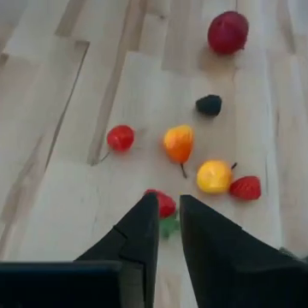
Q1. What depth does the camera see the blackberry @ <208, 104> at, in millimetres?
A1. 286 mm.

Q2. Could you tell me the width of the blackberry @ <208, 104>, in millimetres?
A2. 27 mm.

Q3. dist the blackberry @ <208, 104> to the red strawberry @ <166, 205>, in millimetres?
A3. 123 mm.

